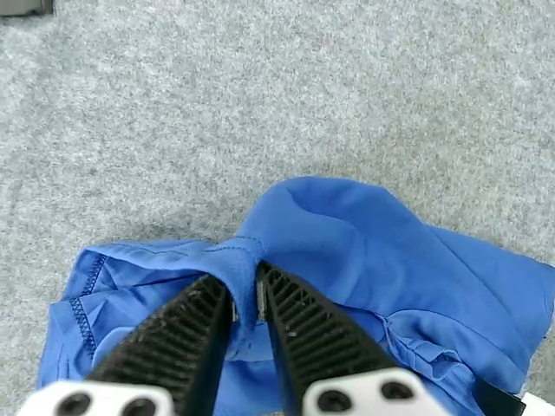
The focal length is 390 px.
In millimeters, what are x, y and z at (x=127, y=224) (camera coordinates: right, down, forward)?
(-96, 15, 271)

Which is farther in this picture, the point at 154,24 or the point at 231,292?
the point at 154,24

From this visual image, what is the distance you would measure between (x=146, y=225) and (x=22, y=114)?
108mm

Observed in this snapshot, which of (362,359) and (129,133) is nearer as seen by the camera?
(362,359)

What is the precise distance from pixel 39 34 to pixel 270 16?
6.18 inches

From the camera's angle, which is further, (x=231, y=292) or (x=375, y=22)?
(x=375, y=22)

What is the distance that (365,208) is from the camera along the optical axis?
0.237 metres

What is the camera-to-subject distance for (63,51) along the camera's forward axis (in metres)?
0.264

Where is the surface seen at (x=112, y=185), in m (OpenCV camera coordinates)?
(-0.106, -0.012, 0.269)

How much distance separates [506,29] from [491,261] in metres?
0.189

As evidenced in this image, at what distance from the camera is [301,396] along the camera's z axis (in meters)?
0.077

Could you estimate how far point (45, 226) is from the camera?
26.3 centimetres

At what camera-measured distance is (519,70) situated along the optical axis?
1.029 ft

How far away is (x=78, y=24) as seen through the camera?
265 mm

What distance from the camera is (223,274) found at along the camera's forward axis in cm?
12.0

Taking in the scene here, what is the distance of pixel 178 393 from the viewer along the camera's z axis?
0.077 m

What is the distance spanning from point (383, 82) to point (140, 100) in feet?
0.583
